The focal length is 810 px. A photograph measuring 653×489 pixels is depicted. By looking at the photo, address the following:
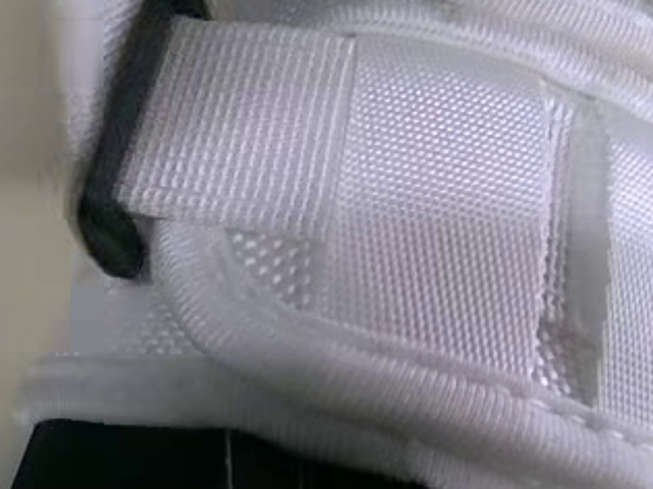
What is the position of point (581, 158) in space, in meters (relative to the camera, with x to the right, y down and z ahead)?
(0.025, -0.008, 0.084)

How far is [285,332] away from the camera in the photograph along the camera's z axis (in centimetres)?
7.1

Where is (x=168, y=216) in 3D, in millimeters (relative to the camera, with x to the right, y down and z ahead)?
(-14, -2, 73)

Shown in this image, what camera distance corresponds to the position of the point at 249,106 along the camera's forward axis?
78 mm

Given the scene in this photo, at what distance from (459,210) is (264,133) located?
0.02 m

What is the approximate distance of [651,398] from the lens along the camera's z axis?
0.246 ft

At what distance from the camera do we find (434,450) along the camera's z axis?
7.2cm

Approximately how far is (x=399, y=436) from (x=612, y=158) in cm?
3.6

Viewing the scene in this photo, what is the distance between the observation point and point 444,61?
85mm

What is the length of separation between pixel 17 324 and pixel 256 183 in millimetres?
60

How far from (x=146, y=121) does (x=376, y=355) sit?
31 mm

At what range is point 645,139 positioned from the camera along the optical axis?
0.09 m

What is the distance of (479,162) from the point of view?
0.262ft

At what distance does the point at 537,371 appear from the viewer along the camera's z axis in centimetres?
7.2

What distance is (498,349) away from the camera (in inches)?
2.83

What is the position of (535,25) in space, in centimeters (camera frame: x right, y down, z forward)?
(2.2, -2.3, 9.1)

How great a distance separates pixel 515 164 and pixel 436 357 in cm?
2.2

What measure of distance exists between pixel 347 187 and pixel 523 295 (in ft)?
0.06
